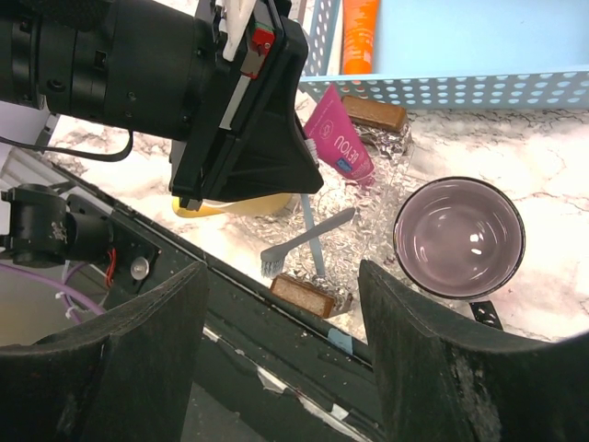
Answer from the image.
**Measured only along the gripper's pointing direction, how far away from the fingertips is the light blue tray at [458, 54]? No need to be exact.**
28 cm

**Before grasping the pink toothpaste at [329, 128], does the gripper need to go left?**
No

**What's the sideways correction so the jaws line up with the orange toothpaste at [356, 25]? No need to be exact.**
Right 7 cm

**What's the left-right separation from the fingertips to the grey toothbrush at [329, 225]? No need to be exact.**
Right 3 cm

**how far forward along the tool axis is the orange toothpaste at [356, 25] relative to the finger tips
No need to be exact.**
33 cm

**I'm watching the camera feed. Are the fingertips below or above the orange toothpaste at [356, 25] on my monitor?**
Below

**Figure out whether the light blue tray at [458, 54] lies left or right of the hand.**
Right

